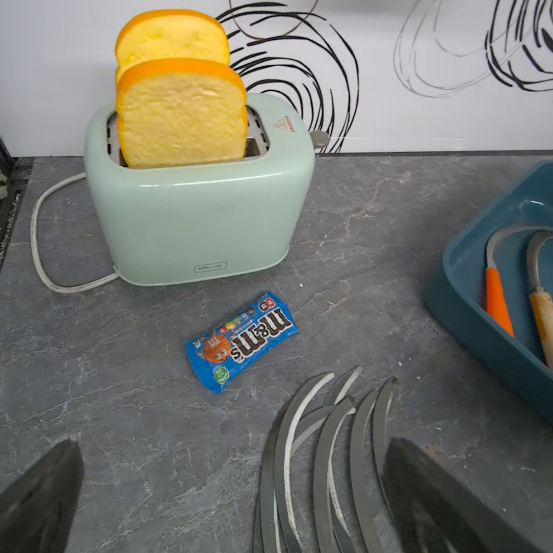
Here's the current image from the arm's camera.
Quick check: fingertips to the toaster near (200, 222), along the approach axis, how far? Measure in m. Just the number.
0.239
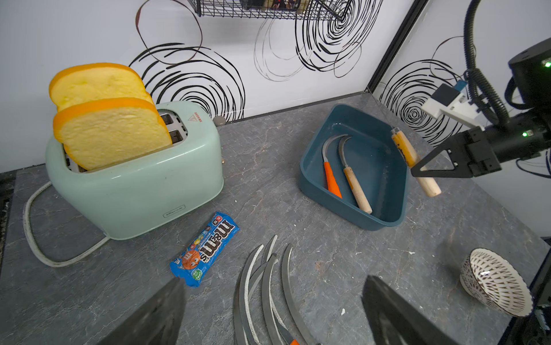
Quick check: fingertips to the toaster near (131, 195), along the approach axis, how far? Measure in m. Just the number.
0.169
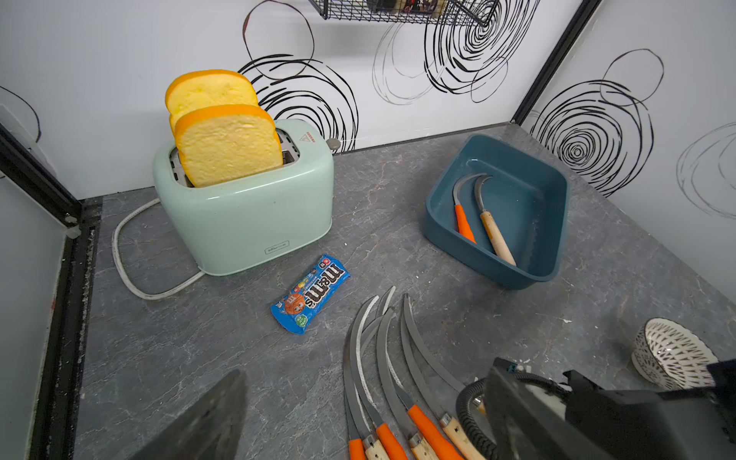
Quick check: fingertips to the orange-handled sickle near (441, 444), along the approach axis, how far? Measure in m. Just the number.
0.108
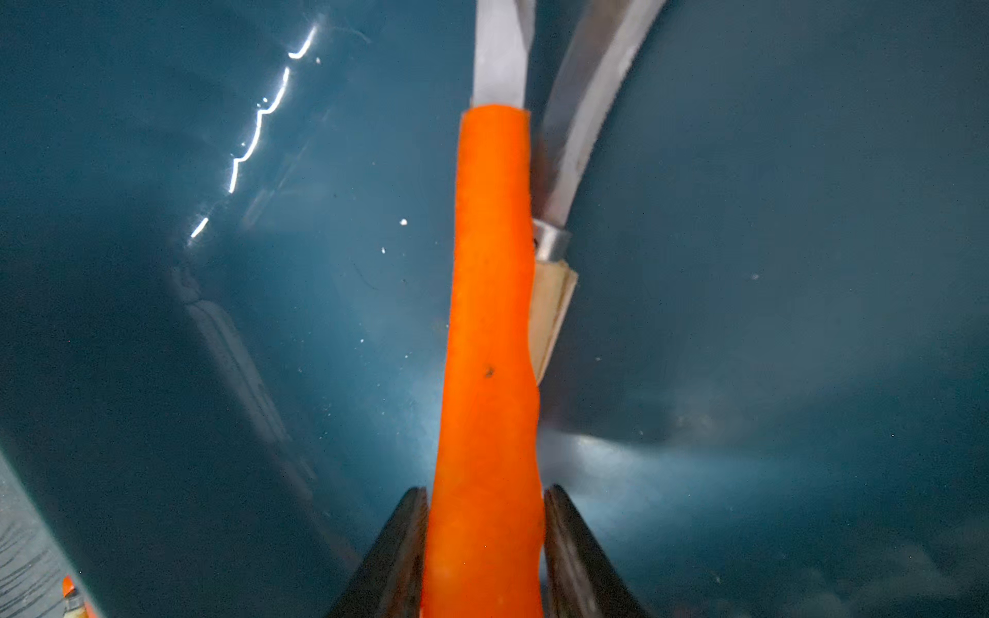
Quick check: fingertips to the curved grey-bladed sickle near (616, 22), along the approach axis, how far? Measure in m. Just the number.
0.030
